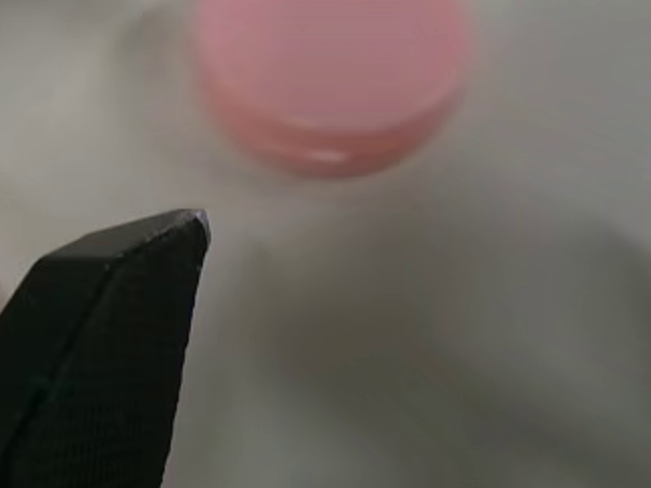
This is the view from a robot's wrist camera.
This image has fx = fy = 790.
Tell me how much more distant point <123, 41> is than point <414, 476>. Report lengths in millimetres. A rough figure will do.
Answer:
42
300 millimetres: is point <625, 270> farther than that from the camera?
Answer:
Nope
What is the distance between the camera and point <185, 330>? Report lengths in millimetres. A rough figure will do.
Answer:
96
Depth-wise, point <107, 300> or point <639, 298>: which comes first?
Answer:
point <107, 300>
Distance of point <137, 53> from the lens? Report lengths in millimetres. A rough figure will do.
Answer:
167
